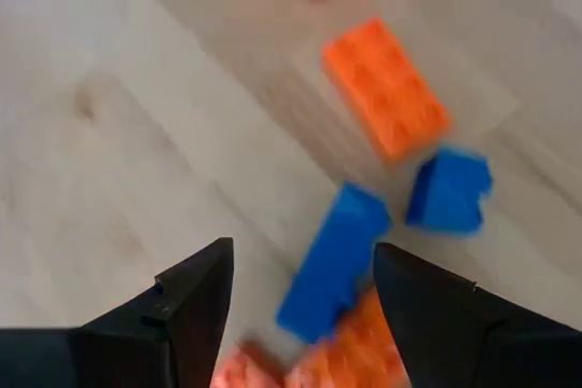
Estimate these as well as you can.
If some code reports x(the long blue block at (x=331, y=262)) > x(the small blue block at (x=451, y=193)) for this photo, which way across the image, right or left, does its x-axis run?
left
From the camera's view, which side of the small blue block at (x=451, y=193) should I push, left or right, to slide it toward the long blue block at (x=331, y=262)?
right
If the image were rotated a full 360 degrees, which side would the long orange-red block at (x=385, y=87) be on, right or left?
right
